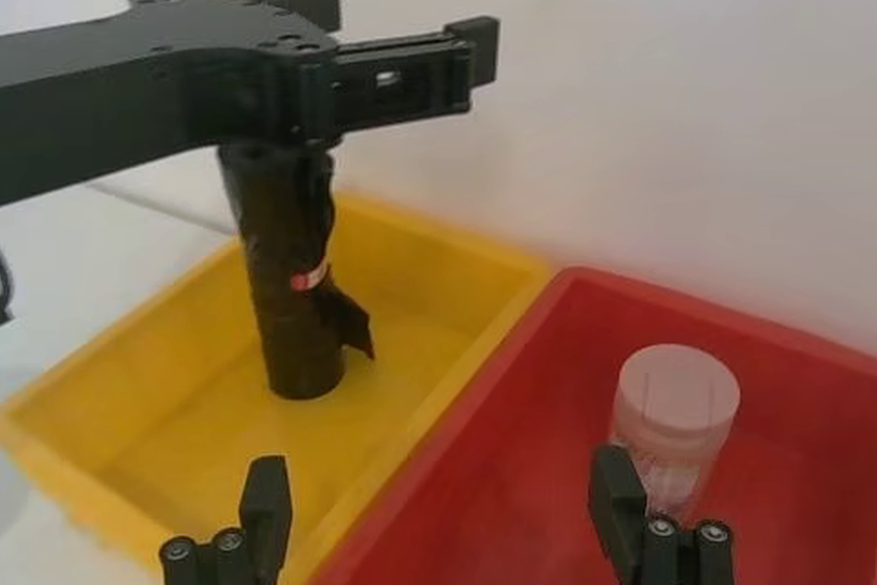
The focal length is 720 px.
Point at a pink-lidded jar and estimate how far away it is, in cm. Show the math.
Position in the image: (676, 397)
Edges: (615, 409), (722, 447)
Apparent size = √((722 - 615)² + (447 - 409)²) = 114 px
True size ≈ 4.6 cm
Depth = focal length × true size / apparent size = 720 × 4.6 / 114 = 29.1 cm
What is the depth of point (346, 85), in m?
0.174
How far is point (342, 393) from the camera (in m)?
0.430
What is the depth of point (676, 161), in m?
0.366
